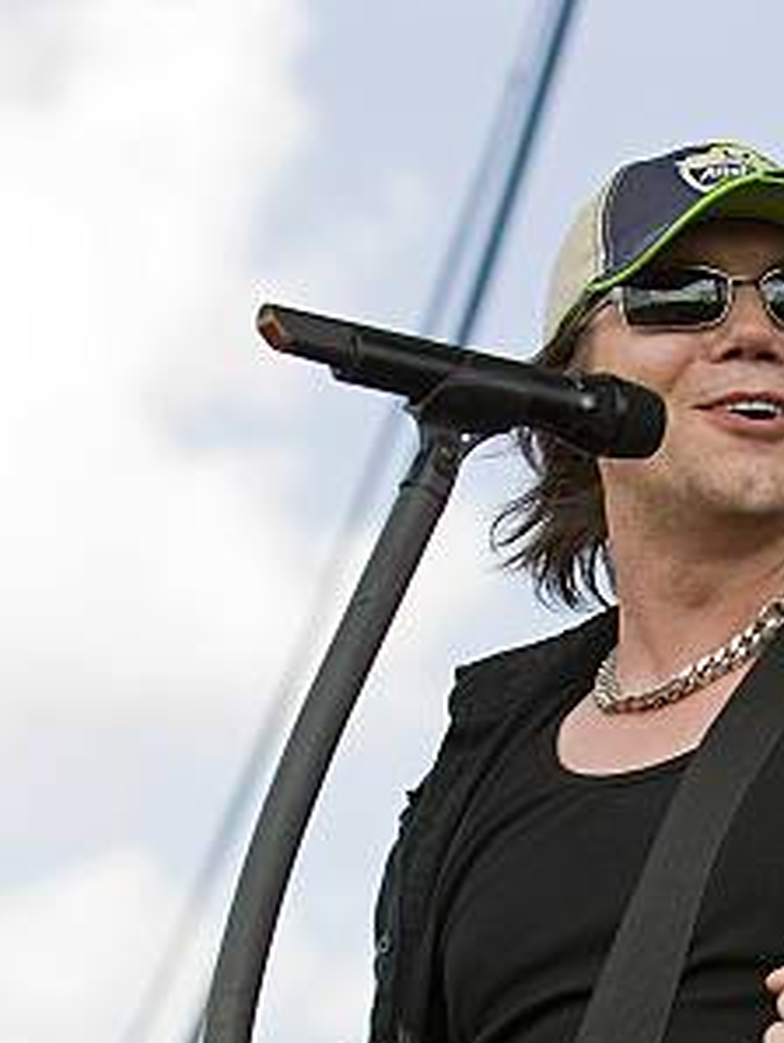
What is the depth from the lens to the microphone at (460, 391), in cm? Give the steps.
Edges: (268, 348), (664, 435)
Real size across the line of sight ≈ 23.0 cm
Size in the image = sqrt((664 - 268)^2 + (435 - 348)^2) = 405 px
Focal length ≈ 7300 px
Depth = focal length * real size / size in the image = 7300 * 23.0 / 405 = 414.6 cm
